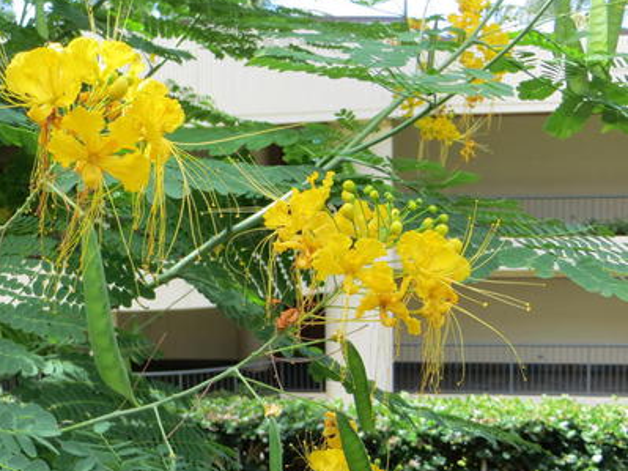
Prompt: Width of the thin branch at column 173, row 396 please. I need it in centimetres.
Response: Maybe 0.3 cm.

